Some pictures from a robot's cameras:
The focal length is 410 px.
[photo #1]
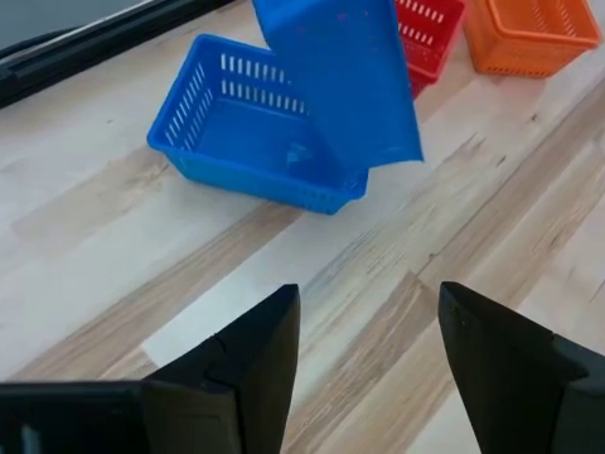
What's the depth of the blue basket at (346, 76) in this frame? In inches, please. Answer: roughly 8.5 in
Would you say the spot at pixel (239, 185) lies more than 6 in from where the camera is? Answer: yep
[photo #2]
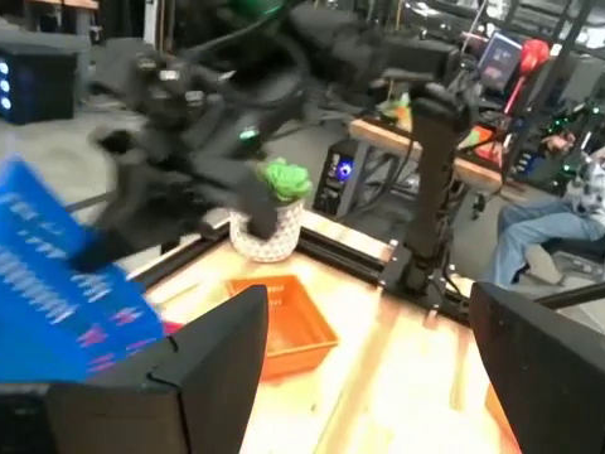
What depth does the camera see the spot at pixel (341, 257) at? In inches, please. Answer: roughly 34.2 in
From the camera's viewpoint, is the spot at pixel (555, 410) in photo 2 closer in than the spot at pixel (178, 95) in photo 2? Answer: yep
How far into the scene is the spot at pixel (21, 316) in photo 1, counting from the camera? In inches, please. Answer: roughly 11.3 in
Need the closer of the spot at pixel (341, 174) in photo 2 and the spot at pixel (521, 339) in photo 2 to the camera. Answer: the spot at pixel (521, 339) in photo 2
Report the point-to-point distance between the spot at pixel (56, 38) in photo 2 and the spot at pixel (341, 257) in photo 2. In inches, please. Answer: roughly 160.4 in
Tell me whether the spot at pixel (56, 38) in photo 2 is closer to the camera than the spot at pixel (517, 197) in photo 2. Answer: nope
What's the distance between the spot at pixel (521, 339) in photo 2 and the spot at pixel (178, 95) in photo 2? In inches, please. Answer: roughly 8.9 in
